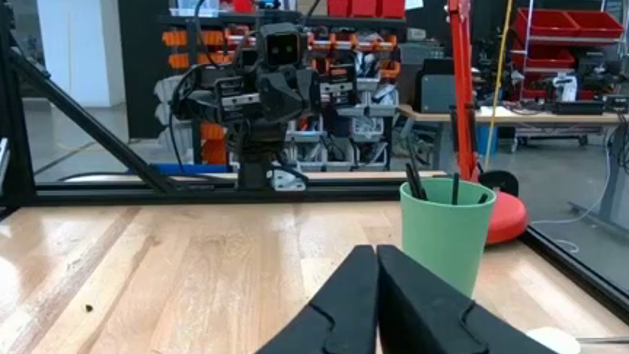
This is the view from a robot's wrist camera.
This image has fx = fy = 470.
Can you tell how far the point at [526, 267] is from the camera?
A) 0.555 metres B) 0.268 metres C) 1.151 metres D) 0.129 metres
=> A)
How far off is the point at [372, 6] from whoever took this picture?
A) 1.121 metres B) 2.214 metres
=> B)
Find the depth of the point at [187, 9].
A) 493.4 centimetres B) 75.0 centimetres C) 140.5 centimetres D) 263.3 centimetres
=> D)
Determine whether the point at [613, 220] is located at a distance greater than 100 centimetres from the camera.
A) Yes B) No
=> A)
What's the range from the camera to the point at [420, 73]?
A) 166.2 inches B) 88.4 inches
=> B)
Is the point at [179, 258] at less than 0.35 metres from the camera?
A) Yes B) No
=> B)
